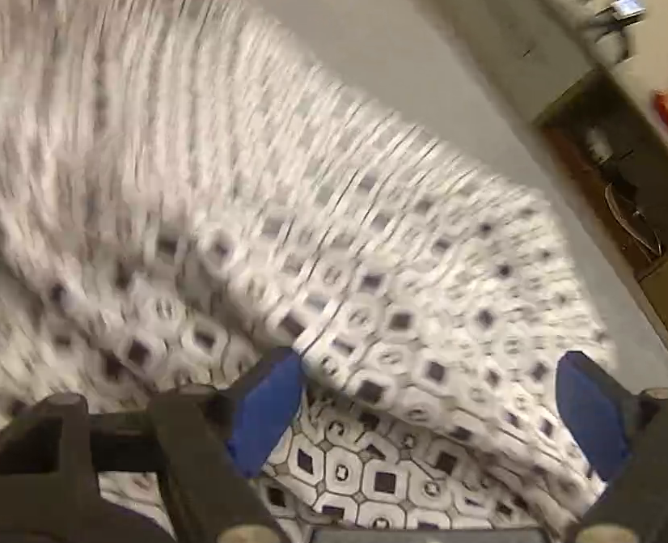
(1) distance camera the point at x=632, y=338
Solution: approx. 16.7 inches
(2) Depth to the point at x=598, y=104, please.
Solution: approx. 57.4 inches
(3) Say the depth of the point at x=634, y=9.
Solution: approx. 52.7 inches
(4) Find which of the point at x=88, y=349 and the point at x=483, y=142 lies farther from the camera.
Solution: the point at x=483, y=142
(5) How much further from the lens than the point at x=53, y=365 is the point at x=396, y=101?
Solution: approx. 9.5 inches
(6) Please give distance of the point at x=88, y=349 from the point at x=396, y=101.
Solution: approx. 11.8 inches
